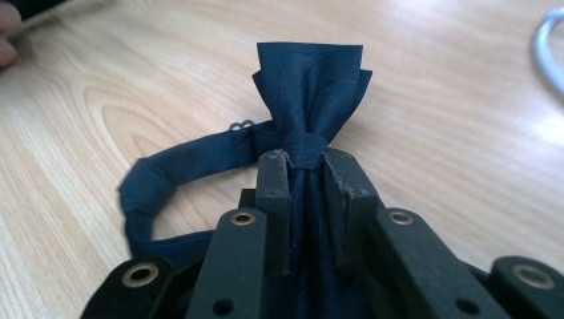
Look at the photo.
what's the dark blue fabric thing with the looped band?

It looks like a bow tie with its neck strap.

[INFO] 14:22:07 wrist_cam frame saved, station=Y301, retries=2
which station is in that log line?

Station Y301

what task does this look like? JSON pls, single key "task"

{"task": "grasping a bow tie on a wooden table"}

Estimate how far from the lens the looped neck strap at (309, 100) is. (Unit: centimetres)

about 11.1 cm

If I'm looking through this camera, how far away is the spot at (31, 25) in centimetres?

about 25.7 cm

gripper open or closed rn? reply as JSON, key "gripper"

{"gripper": "closed"}

